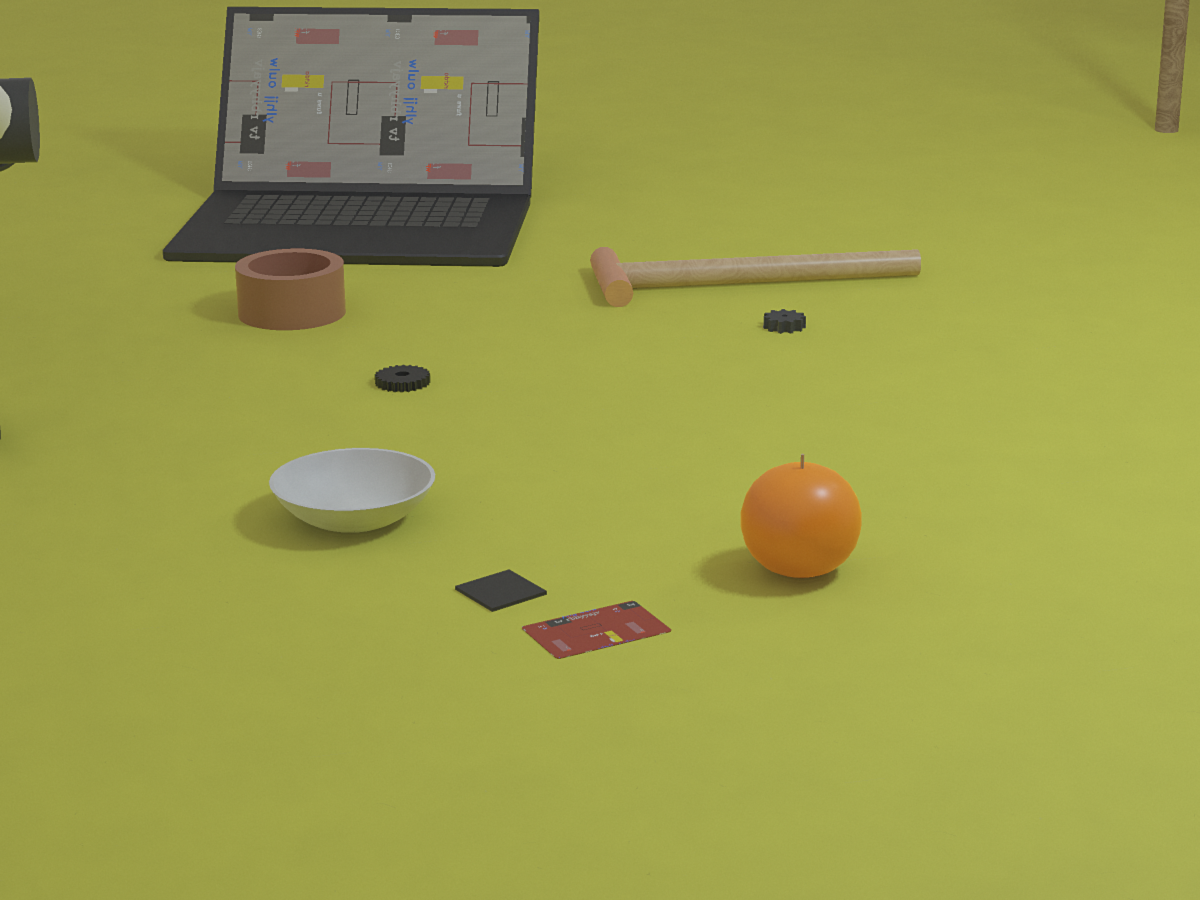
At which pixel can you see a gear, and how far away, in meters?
[784,321], 2.113 meters

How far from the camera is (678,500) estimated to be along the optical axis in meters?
1.752

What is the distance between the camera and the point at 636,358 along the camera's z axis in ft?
6.735

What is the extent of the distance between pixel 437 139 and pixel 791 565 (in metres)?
1.079

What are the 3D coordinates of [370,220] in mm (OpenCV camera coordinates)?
(-238, -238, 2426)

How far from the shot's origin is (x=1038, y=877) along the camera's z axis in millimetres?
1259

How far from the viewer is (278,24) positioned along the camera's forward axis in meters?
2.579

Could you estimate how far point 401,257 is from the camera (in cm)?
231.3

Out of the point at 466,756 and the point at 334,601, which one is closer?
the point at 466,756

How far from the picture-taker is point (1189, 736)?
4.609 feet

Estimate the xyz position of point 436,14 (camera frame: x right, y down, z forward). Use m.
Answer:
(-0.180, -0.479, 2.569)

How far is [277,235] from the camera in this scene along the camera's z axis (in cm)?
237.7

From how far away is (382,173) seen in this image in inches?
99.76

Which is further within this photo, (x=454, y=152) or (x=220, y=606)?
(x=454, y=152)

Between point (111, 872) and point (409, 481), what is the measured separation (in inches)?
20.97

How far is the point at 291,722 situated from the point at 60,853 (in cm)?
18.6

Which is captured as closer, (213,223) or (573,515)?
(573,515)

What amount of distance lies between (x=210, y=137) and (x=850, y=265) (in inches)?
36.55
